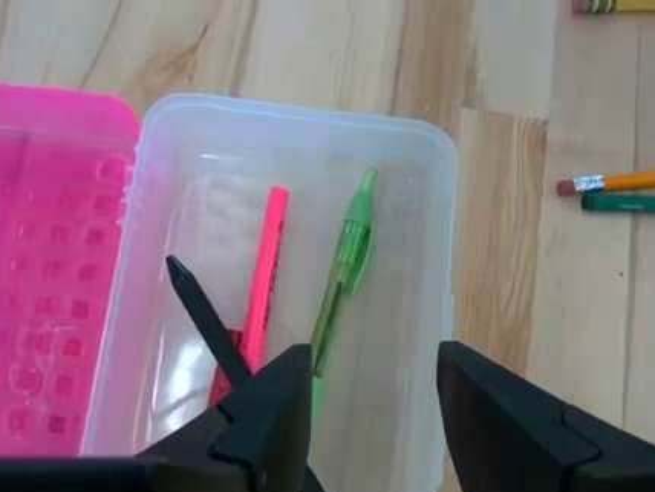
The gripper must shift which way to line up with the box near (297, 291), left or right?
The box near (297, 291)? left.
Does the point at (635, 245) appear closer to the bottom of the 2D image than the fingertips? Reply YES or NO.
NO.
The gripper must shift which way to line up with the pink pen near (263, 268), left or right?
The pink pen near (263, 268)? left.
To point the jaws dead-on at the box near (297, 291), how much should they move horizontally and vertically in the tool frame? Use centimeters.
The sideways and vertical offset from the gripper's axis to the box near (297, 291) is 2.6 cm left and 2.6 cm down.
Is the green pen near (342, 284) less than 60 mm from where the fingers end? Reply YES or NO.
NO
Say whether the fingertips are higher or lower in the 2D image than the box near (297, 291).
The fingertips are lower in the 2D image.
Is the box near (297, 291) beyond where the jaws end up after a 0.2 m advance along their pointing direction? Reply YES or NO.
NO
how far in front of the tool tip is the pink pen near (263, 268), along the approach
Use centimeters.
The pink pen near (263, 268) is 11.1 cm ahead.
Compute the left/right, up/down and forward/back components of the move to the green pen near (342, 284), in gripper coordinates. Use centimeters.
Go 0.6 cm left, 2.2 cm down and 11.1 cm forward.
